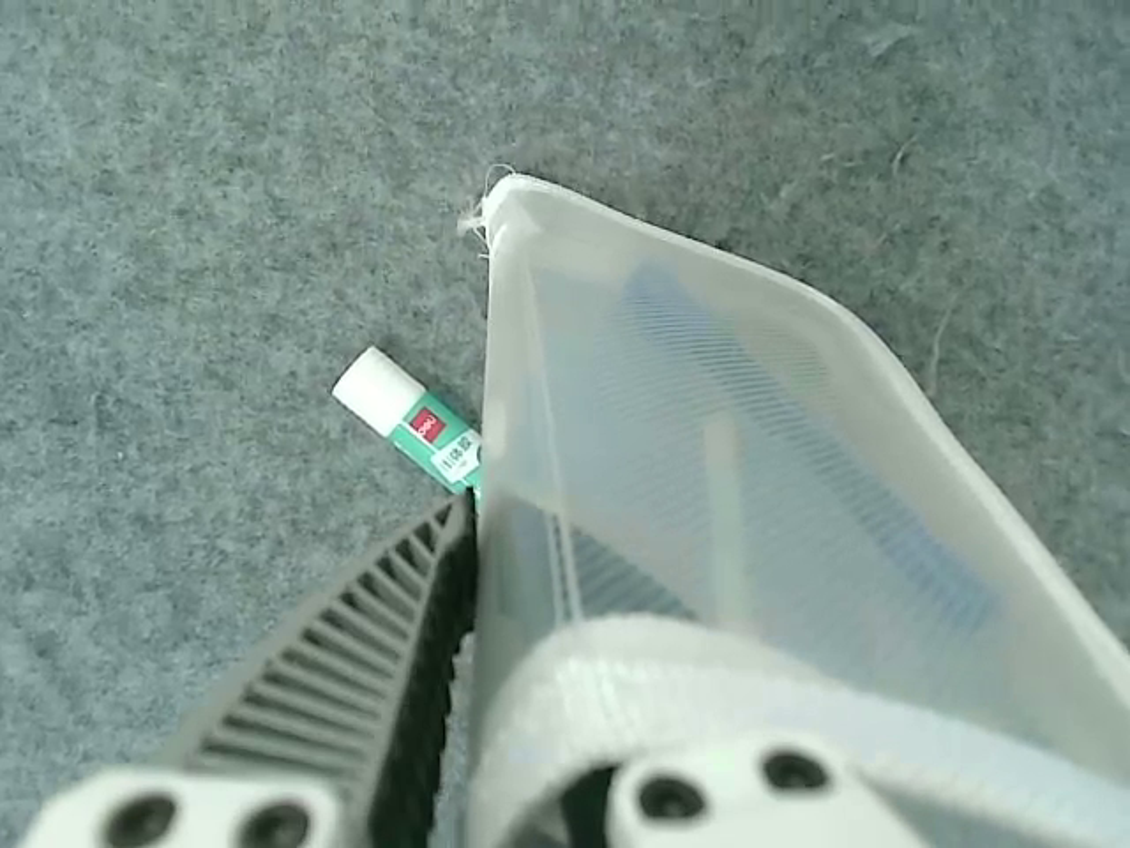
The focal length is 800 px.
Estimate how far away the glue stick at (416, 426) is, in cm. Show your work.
Real size ≈ 1.9 cm
Edge pixels: (399, 448), (438, 400)
Apparent size = √((438 − 399)² + (448 − 400)²) = 62 px
Distance = focal length × real size / apparent size = 800 × 1.9 / 62 = 24.5 cm
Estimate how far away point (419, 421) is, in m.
0.239
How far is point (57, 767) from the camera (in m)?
0.249
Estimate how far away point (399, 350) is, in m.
0.254
